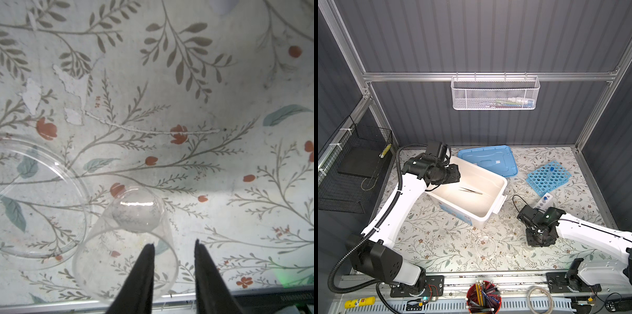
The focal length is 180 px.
- what's the real distance point (178, 263) to point (245, 131)
Answer in cm.
- ~11.6 centimeters
- What's the distance to point (273, 275) from the camera position (cm)?
- ~15.7 centimeters
- How far do you reckon point (231, 25) is from point (273, 275) (cm)?
- ~19.7 centimeters
